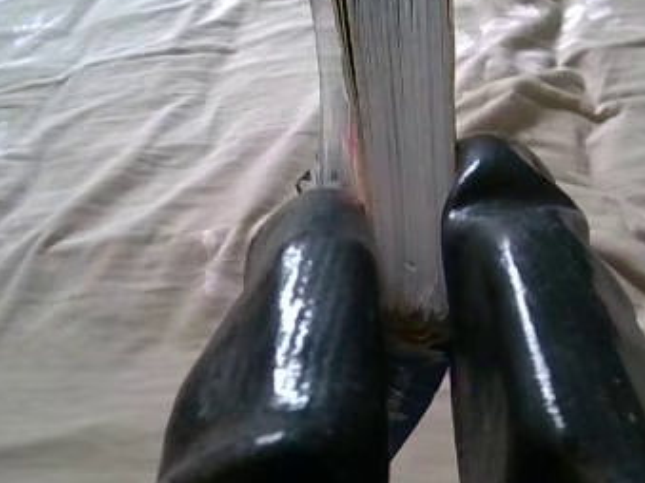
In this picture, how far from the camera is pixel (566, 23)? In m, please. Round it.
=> 0.62 m
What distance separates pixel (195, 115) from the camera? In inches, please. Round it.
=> 24 in
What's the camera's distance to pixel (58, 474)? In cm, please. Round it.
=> 41 cm
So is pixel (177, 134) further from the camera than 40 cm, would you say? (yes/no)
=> yes
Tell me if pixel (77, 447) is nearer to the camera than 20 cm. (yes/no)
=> no
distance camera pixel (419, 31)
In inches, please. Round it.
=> 3 in
